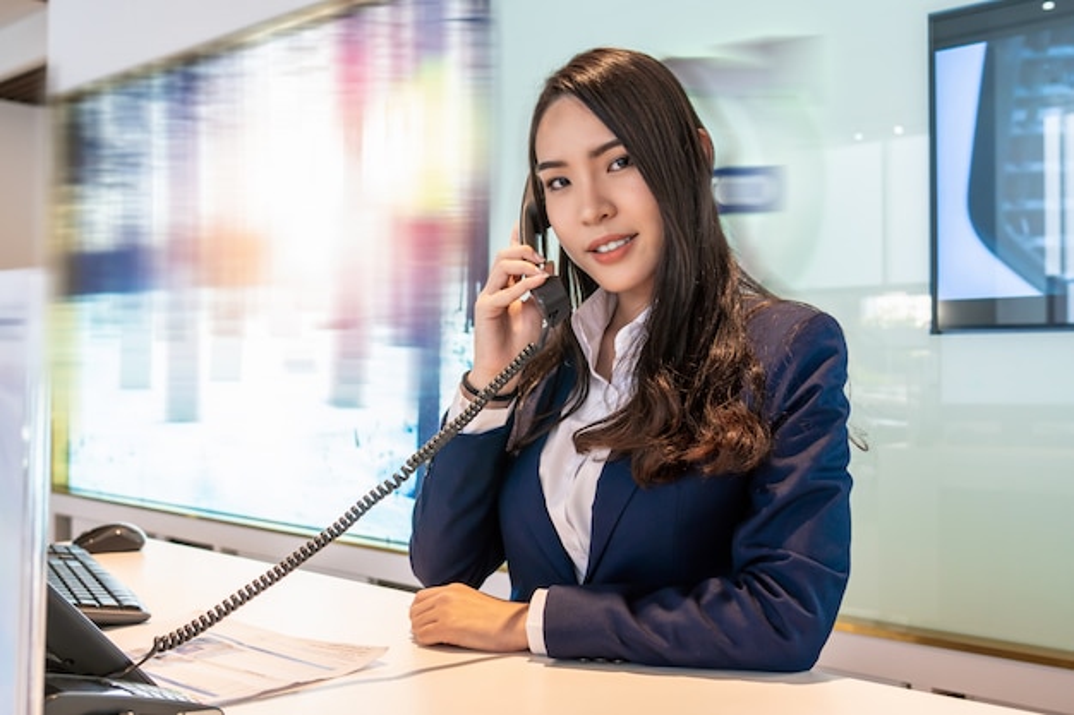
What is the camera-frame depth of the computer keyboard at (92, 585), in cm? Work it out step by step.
Opposite edges: (51, 544), (138, 624)
Physical size parallel to the image plane ≈ 16.9 cm
Size in pixels = √((138 − 51)² + (624 − 544)²) = 118 px
Focal length ≈ 1040 px
Depth = focal length × physical size ÷ size in pixels = 1040 × 16.9 ÷ 118 = 148.9 cm
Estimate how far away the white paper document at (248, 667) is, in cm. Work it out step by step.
Opposite edges: (142, 667), (384, 648)
Physical size parallel to the image plane ≈ 27.1 cm
Size in pixels = √((384 − 142)² + (667 − 648)²) = 243 px
Depth = focal length × physical size ÷ size in pixels = 1040 × 27.1 ÷ 243 = 116.0 cm
